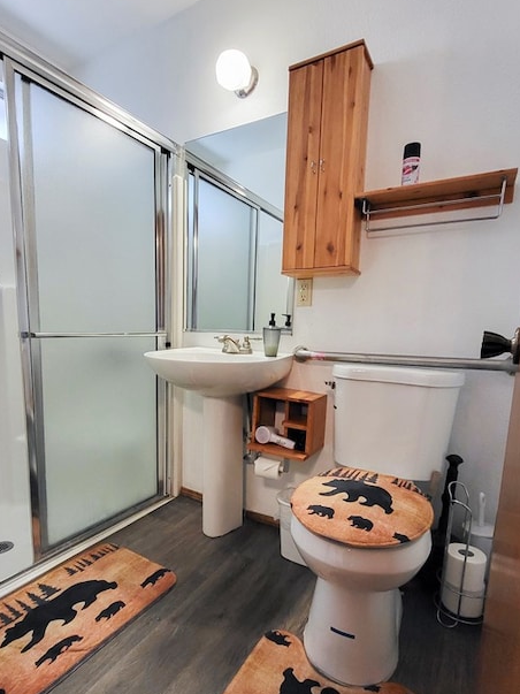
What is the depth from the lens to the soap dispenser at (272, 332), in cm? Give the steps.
Edges: (271, 313), (271, 357)
Actual span parallel to the image plane ≈ 19.0 cm
Span in the image = 357 − 313 = 44 px
Focal length ≈ 360 px
Depth = focal length × actual span / span in the image = 360 × 19.0 / 44 = 155.5 cm
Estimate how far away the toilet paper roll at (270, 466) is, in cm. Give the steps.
Edges: (253, 468), (283, 468)
Actual span parallel to the image plane ≈ 13.2 cm
Span in the image = 283 − 253 = 30 px
Depth = focal length × actual span / span in the image = 360 × 13.2 / 30 = 158.4 cm
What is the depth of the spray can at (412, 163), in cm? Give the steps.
Edges: (413, 141), (408, 184)
Actual span parallel to the image plane ≈ 14.6 cm
Span in the image = √((413 − 408)² + (184 − 141)²) = 43 px
Depth = focal length × actual span / span in the image = 360 × 14.6 / 43 = 122.2 cm
